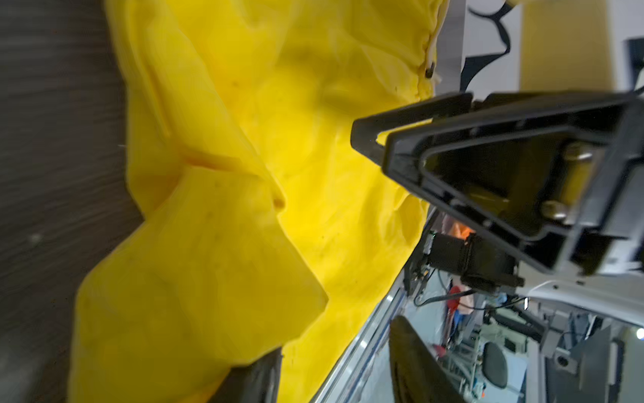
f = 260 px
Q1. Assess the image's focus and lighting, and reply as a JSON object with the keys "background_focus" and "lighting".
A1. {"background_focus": "blurry", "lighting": "bright"}

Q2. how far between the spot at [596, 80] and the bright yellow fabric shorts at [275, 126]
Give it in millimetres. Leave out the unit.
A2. 145

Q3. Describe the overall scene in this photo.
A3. A large piece of bright yellow fabric lies over a dark surface, seen at a tilted angle from close up. Black gripper parts reach in from the right and bottom edges. Behind them is a blurry, cluttered room with a light floor, cables and equipment.

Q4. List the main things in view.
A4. Yellow fabric, dark surface, black gripper parts, robotic equipment, cables, light floor

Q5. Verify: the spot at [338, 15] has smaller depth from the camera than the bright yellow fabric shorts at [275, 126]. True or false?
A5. false

